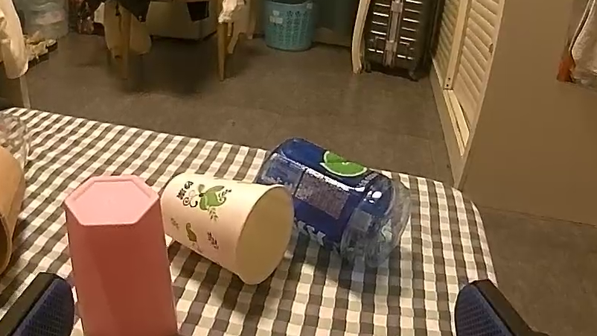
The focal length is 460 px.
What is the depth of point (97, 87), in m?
1.97
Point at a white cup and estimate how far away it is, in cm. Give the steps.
Position in the image: (239, 223)
Edge pixels: (219, 264), (230, 180)
Size in pixels = √((230 − 219)² + (264 − 180)²) = 85 px
Actual size ≈ 5.7 cm
Distance from the camera = focal length × actual size ÷ size in pixels = 460 × 5.7 ÷ 85 = 30.8 cm
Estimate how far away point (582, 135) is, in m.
1.12
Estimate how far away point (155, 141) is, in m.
0.49
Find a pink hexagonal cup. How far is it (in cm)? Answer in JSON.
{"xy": [115, 219], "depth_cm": 22.1}
